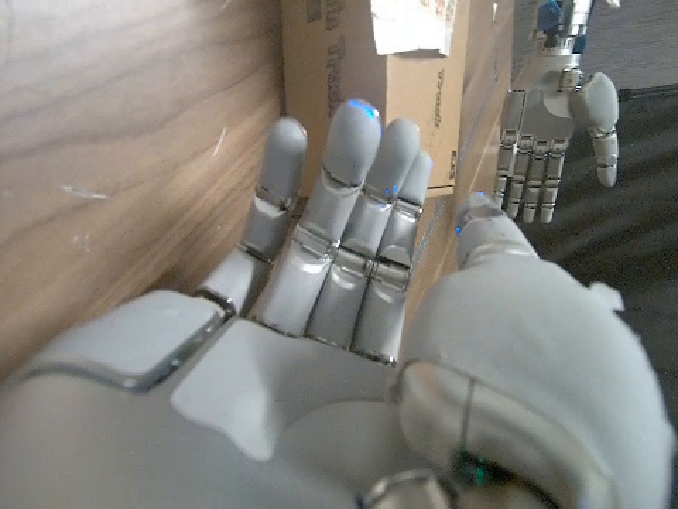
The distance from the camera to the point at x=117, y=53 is 12.5 centimeters.
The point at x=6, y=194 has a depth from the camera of 10.4 centimeters.
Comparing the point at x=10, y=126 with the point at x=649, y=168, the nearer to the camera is the point at x=10, y=126.
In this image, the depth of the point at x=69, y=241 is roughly 11.8 centimeters.
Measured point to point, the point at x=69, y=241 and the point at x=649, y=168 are 106.9 centimeters apart.
